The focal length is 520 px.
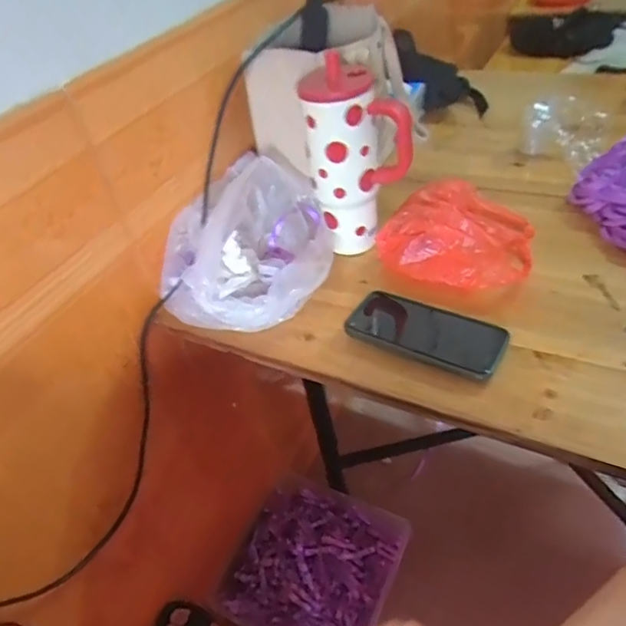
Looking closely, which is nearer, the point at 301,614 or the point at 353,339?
the point at 353,339

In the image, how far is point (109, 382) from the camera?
63.6 cm

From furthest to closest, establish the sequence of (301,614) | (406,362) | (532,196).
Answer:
(301,614) → (532,196) → (406,362)

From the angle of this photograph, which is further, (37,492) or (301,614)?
(301,614)

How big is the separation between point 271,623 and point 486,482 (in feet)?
1.875

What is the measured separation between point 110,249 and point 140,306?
84mm

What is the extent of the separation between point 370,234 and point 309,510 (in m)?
0.650

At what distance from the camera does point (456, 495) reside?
123.3 centimetres

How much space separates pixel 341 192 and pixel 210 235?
0.164 meters

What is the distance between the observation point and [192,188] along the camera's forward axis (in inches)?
26.93

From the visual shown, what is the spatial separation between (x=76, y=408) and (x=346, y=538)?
2.102 ft

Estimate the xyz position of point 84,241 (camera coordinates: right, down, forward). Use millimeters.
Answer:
(-257, -81, 589)

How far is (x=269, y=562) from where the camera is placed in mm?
1002

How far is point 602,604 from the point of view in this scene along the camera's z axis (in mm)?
334

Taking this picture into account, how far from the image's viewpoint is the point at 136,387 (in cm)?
67.4

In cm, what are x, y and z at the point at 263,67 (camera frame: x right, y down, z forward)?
(-6.3, -31.4, 67.2)

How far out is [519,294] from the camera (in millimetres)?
579

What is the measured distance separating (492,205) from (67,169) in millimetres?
516

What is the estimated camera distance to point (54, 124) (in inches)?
20.58

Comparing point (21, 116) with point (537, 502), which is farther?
point (537, 502)

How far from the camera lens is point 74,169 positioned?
1.824 ft

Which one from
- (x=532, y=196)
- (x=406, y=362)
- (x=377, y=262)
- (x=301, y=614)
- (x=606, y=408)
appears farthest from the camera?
(x=301, y=614)

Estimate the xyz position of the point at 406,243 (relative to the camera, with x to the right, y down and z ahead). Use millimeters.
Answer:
(116, -85, 644)
